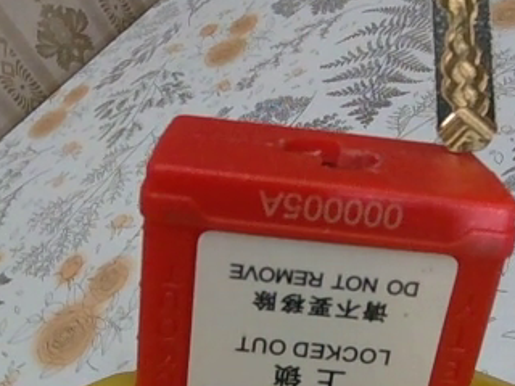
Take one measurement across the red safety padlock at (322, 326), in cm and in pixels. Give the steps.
Physical span: about 3.6 cm
Edge pixels: (140, 307), (479, 344)
Span in the image = sqrt((479 - 140)^2 + (344 - 307)^2) = 341 px
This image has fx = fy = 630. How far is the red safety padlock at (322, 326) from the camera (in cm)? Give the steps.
Distance = focal length * physical span / span in the image = 630 * 3.6 / 341 = 6.7 cm
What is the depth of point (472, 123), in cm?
7.6
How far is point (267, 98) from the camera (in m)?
0.48
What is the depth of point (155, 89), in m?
0.56
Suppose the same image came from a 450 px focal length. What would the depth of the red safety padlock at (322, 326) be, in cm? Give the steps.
Distance = focal length * physical span / span in the image = 450 * 3.6 / 341 = 4.8 cm
